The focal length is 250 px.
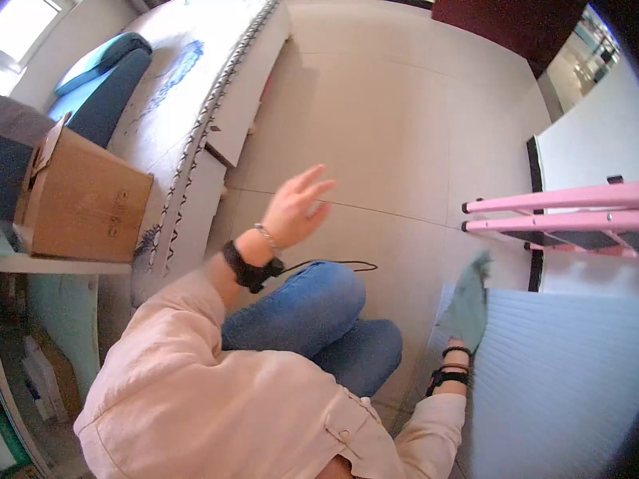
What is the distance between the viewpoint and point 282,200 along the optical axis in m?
0.360

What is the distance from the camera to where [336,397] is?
247mm

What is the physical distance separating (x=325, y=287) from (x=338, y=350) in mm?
145

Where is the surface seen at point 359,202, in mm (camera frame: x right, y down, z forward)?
(156, -144, 941)

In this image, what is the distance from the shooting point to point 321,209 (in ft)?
1.273

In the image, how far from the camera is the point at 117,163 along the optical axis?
0.367 metres

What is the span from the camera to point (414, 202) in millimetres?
859

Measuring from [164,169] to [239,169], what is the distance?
0.375m

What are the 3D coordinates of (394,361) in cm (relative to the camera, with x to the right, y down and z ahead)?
(18.6, 29.1, 52.3)

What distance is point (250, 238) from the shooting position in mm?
340

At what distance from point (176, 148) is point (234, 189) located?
352 mm

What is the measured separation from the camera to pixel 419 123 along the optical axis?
0.852 meters

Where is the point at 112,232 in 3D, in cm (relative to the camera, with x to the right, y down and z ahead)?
(-43.3, -1.9, 37.8)

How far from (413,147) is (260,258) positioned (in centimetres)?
78.8

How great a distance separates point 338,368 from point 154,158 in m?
0.676

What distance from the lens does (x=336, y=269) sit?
0.513 m

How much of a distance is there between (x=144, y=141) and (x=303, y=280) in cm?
55.3

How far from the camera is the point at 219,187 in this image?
2.669 feet
